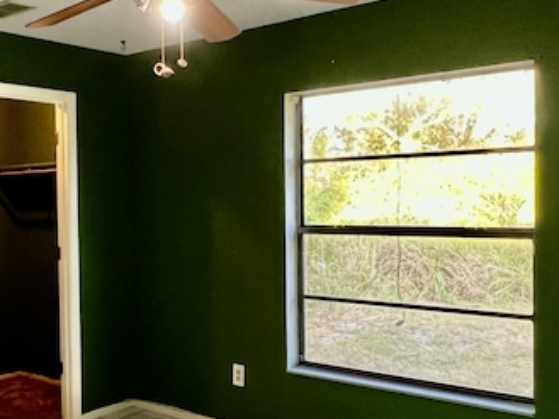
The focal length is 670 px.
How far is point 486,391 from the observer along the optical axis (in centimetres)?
340

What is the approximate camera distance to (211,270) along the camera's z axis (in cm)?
422

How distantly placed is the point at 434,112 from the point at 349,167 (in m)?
0.55

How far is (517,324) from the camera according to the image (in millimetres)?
3294

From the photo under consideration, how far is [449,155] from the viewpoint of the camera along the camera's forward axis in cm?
348

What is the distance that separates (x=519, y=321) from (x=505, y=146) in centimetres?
83

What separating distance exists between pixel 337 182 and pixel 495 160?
0.87 m

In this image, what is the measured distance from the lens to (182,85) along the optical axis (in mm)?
4345

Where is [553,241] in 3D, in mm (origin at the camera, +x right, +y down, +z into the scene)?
(1209, 145, 3142)

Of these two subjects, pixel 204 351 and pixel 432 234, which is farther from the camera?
pixel 204 351

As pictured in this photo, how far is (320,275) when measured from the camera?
3921 millimetres

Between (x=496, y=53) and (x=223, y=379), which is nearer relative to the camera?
(x=496, y=53)

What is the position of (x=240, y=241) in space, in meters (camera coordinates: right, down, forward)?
(-0.25, 0.20, 4.09)

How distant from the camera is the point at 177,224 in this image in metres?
4.39

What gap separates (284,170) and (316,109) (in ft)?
1.32

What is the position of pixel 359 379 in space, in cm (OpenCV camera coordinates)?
(43, 93, 373)

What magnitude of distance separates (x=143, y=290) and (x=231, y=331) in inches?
32.6

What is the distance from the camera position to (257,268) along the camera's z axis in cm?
402

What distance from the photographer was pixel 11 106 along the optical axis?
5.21m

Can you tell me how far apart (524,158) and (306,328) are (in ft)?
5.02
